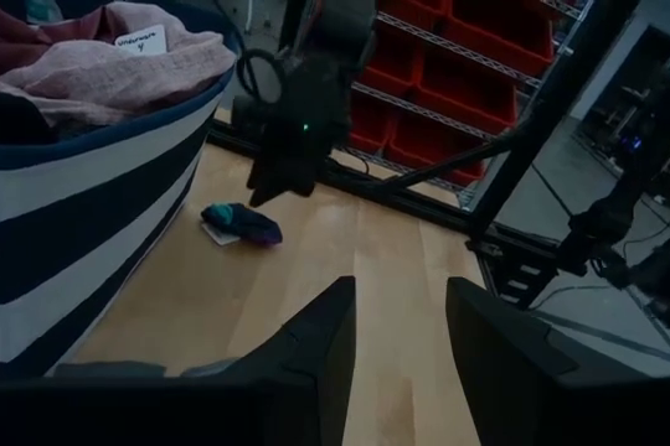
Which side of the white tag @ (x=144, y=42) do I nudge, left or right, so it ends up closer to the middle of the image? left
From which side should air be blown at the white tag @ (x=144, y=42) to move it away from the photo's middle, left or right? right
